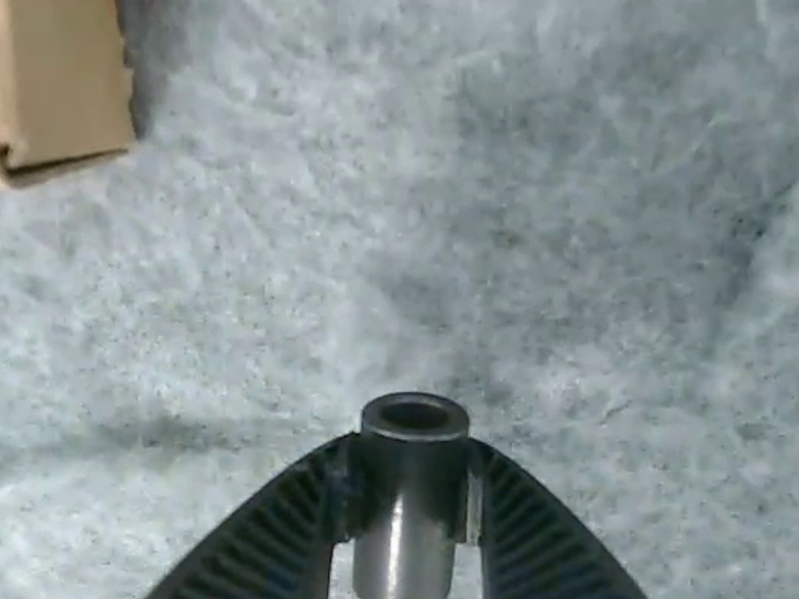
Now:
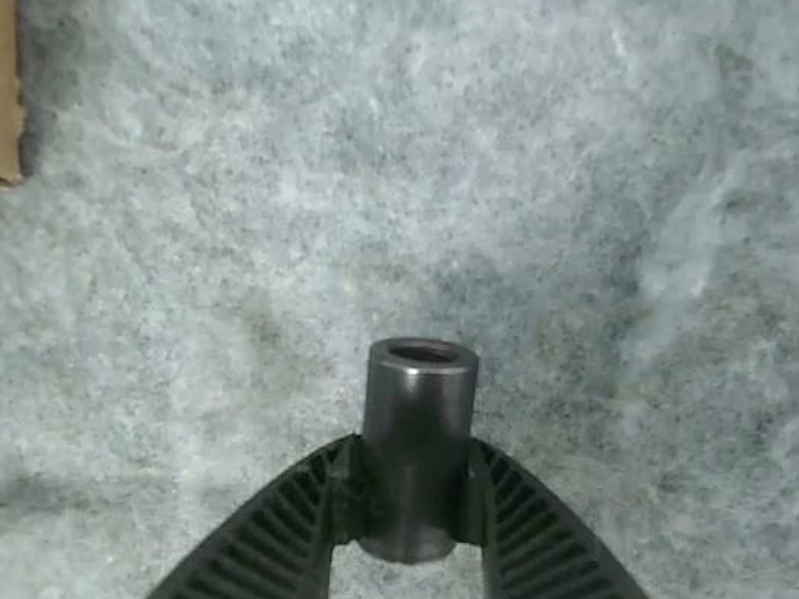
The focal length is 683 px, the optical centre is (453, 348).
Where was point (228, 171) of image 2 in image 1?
[345, 135]
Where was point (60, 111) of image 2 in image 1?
[169, 71]
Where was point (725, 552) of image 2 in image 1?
[792, 487]
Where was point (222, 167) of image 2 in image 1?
[339, 132]
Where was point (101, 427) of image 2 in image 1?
[233, 376]
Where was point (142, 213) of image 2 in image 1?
[260, 178]
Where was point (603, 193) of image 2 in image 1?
[724, 164]
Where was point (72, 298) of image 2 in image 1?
[196, 260]
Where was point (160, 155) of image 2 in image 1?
[275, 118]
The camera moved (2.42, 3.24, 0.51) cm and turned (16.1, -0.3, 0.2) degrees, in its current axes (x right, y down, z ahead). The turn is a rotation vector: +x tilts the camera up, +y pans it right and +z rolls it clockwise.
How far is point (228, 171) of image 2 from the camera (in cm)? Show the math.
In image 1: (345, 135)
Lens distortion: small
With the camera's turn undone = (345, 135) rotated by (-16.1, 0.3, -0.2) degrees = (353, 334)
Parallax in y = 334 − 171 = 163 px
Pixels from centre = 334 − 348 = -14 px
Depth = (focal length × move down − pixels from centre × move ahead) / parallax = (683 × 3.24 − (-14) × 0.51) / 163 = (2212.92 − (-7.14)) / 163 = 2220.06 / 163 = 13.6 cm
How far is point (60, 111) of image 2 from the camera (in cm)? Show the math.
In image 1: (169, 71)
Lens distortion: small
With the camera's turn undone = (169, 71) rotated by (-16.1, 0.3, -0.2) degrees = (192, 278)
Parallax in y = 278 − 111 = 167 px
Pixels from centre = 278 − 348 = -70 px
Depth = (focal length × move down − pixels from centre × move ahead) / parallax = (683 × 3.24 − (-70) × 0.51) / 167 = (2212.92 − (-35.7)) / 167 = 2248.62 / 167 = 13.5 cm
